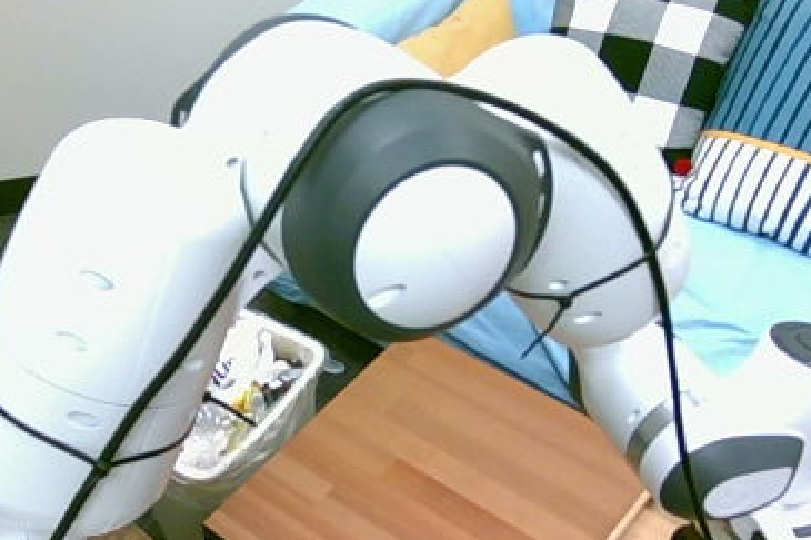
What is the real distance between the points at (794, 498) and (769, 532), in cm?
3.2
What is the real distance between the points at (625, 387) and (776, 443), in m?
0.112
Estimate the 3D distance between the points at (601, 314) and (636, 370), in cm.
22.1
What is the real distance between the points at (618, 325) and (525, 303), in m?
0.053
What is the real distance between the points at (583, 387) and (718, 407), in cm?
11.3
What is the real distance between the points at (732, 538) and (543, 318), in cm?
39.8
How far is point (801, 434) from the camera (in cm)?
63.3
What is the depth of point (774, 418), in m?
0.627
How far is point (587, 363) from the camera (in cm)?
69.7
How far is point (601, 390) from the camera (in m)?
0.700
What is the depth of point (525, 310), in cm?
51.0
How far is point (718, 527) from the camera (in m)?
0.797
